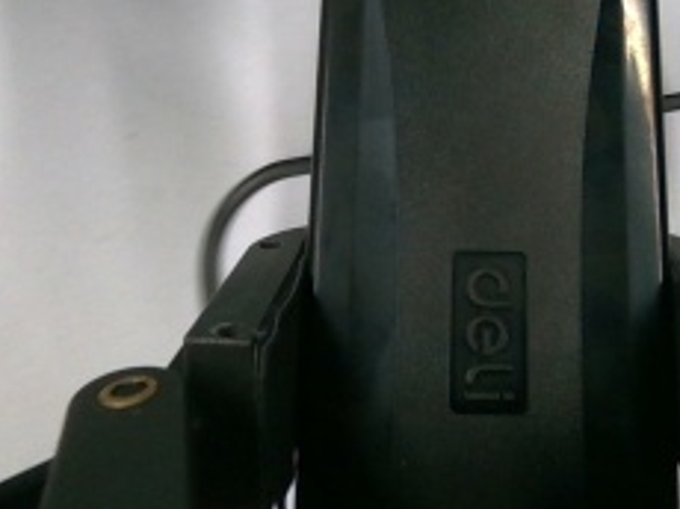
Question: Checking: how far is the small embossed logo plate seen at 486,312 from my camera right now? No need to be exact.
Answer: 77 mm.

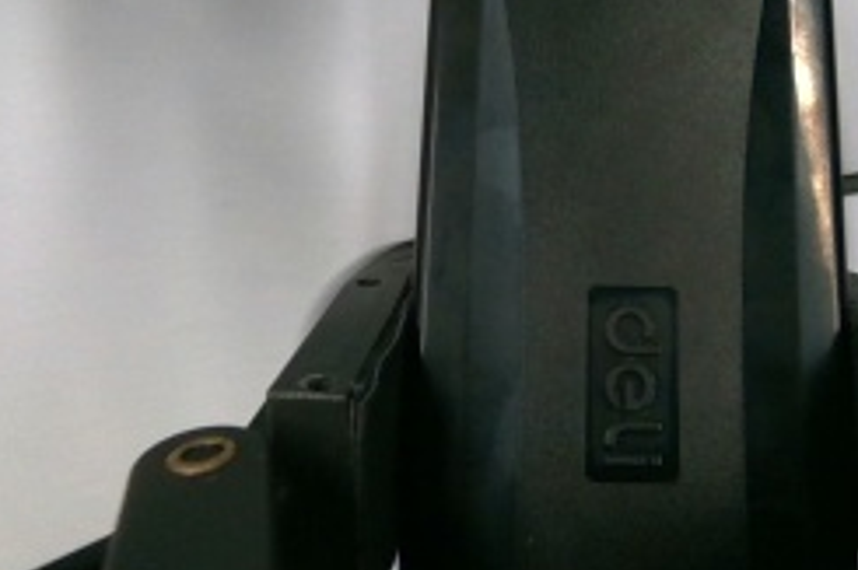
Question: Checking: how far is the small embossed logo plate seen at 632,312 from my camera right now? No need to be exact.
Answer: 77 mm.

